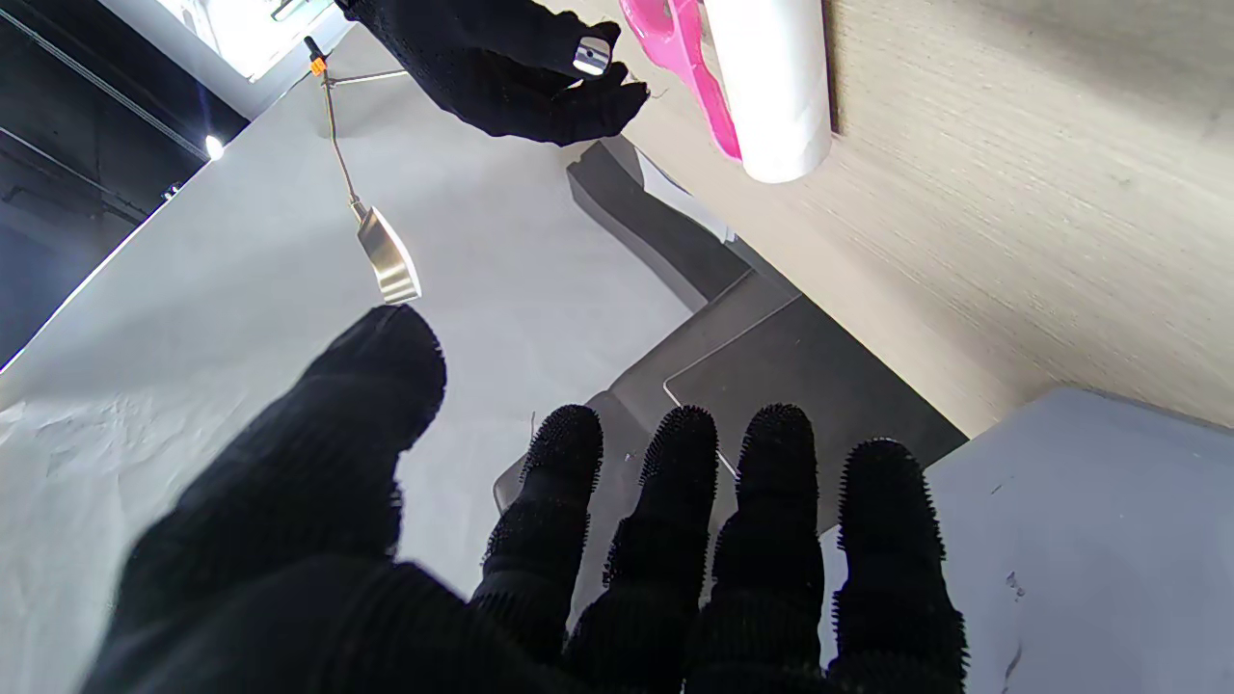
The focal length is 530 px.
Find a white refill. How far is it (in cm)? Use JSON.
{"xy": [764, 30], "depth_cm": 20.4}
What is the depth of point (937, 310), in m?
0.297
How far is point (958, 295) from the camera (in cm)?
26.9
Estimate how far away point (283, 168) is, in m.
0.873
